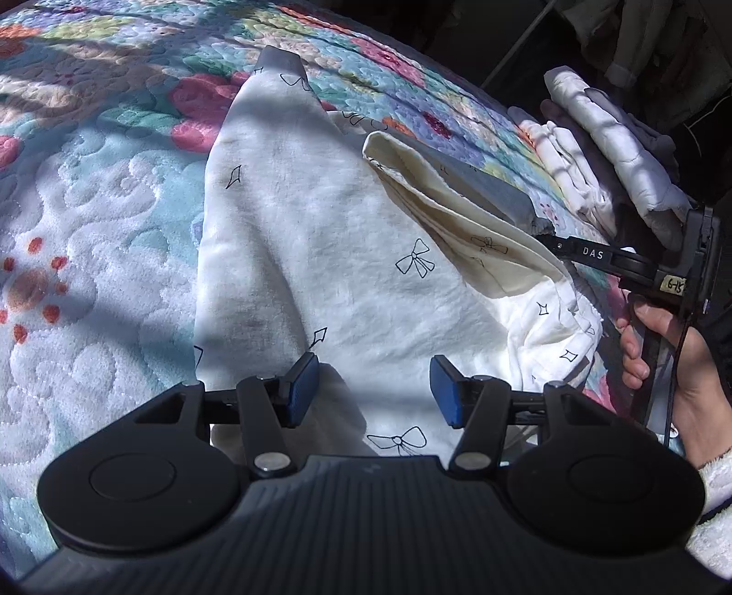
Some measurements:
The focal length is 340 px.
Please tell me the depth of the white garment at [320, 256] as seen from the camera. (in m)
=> around 0.16 m
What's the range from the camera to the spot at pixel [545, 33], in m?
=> around 0.86 m
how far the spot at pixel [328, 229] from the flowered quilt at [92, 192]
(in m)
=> around 0.14 m
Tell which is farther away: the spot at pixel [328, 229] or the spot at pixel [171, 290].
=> the spot at pixel [328, 229]
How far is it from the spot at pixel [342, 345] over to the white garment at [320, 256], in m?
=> around 0.04 m
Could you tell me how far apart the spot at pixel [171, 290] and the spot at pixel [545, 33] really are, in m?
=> around 1.36 m
